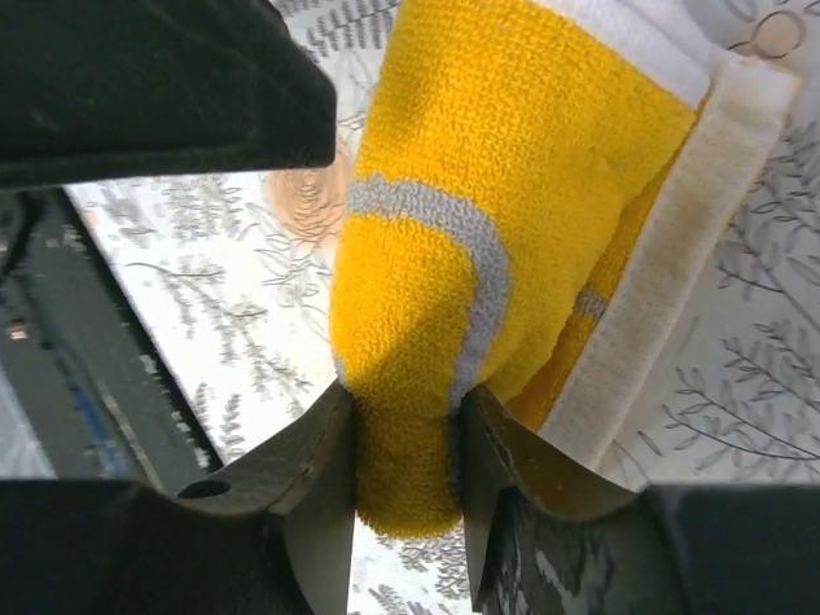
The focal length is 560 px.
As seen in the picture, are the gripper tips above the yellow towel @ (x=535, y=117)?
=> No.
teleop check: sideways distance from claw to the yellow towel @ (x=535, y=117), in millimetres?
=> 22 millimetres right or so.
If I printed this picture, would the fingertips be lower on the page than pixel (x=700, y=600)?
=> No.
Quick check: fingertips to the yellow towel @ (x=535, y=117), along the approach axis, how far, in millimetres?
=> That'd be 6 millimetres.
